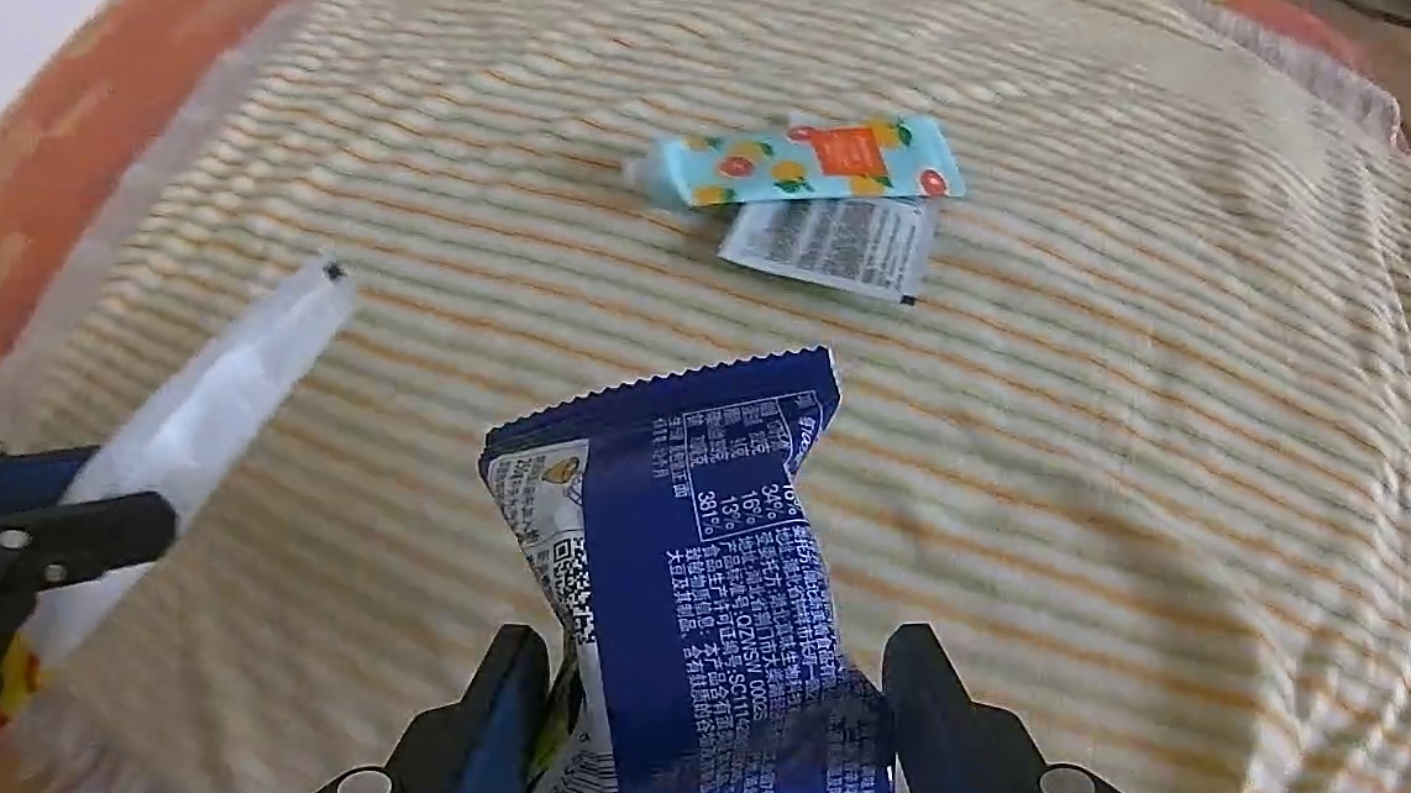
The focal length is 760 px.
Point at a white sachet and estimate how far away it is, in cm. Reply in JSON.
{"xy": [832, 234], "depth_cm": 21.8}
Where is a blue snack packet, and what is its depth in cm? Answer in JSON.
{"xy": [718, 612], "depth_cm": 9.8}
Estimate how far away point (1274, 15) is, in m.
0.332
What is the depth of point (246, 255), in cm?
24.6
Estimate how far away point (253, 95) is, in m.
0.298
